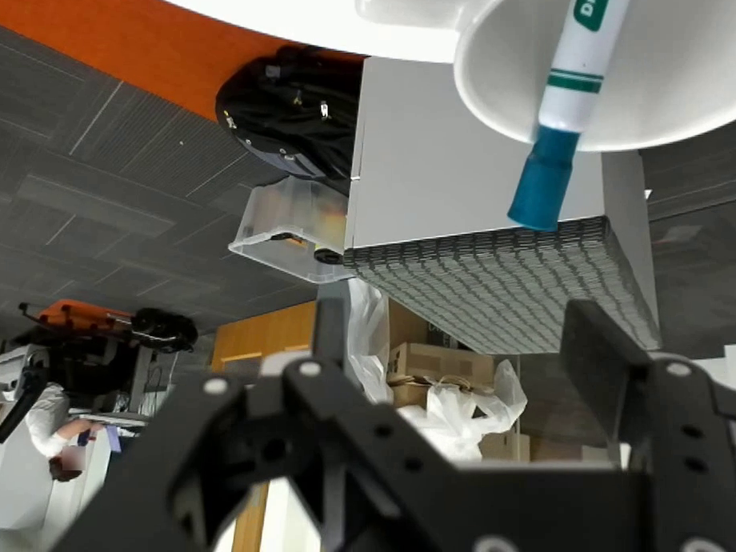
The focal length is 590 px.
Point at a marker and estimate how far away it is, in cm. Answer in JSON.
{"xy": [568, 96], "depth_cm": 18.7}
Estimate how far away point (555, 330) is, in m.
1.39
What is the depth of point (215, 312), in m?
4.31
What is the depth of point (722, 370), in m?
3.34
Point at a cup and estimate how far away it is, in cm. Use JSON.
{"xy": [692, 81], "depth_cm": 18.5}
